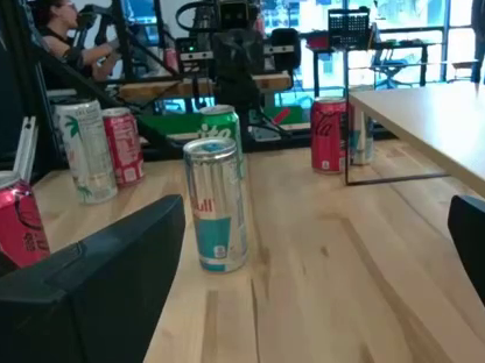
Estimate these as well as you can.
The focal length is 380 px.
Relative to my fingers, the silver can at column 211, row 154 is on my left.
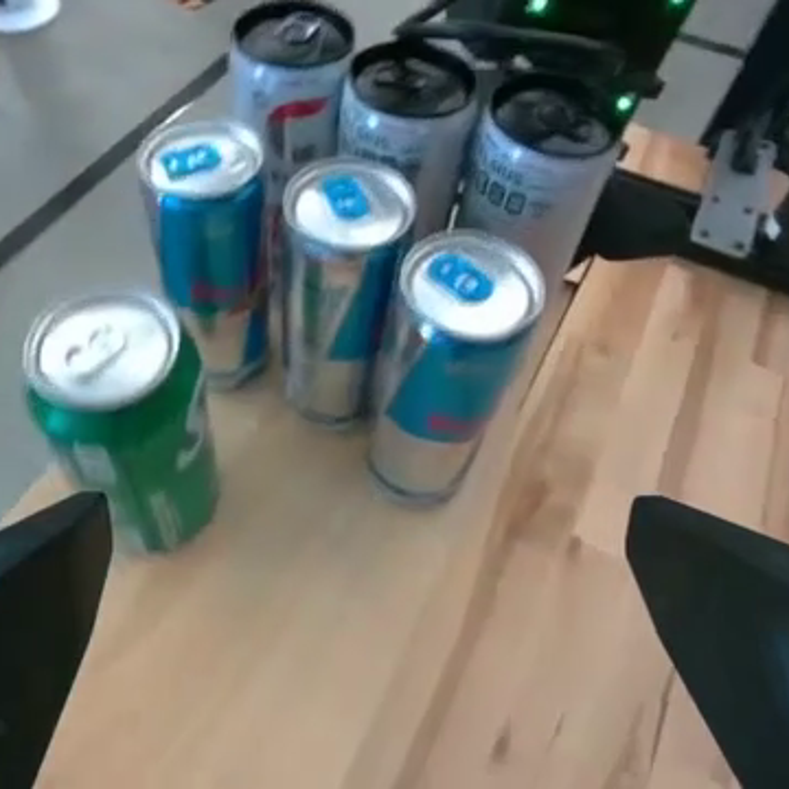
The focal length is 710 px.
Relative to my fingers, the green can at column 112, row 362 is on my left.
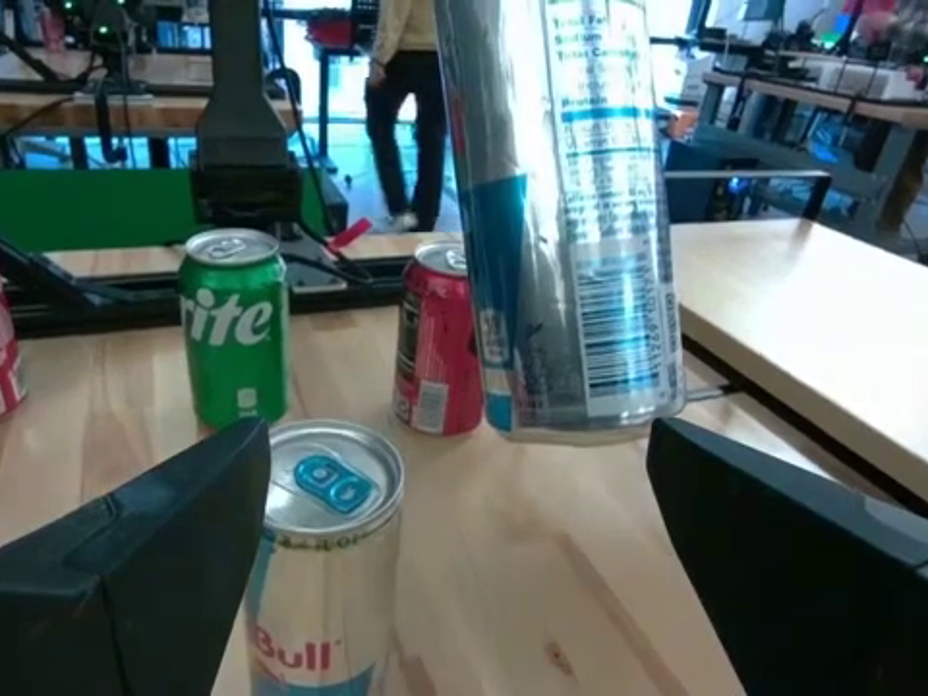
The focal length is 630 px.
Relative to my fingers, the green can at column 232, row 271 is on my left.
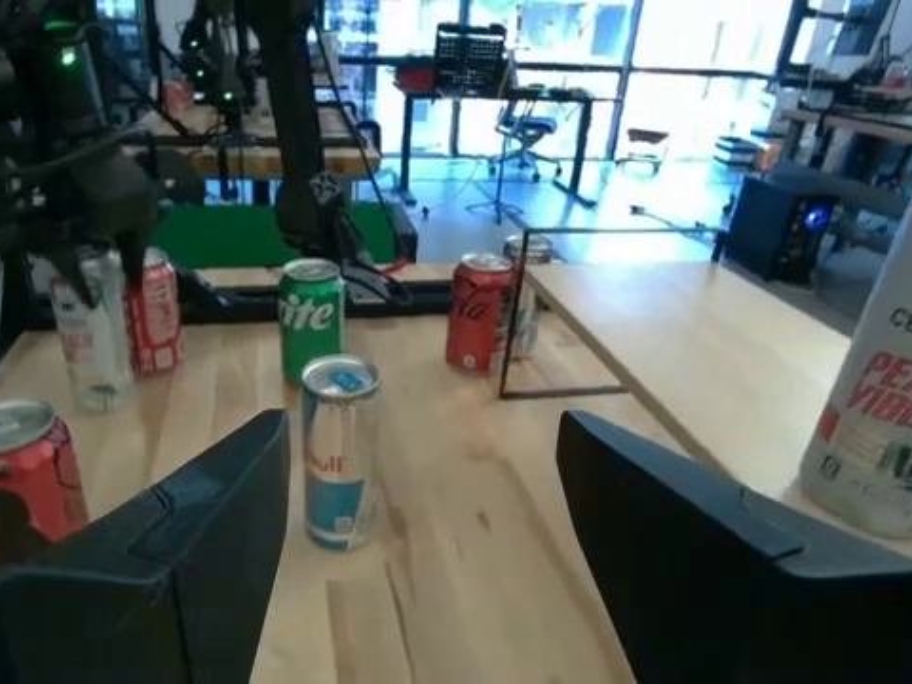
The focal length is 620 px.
Relative to my fingers, the white can at column 899, row 445 is on my right.
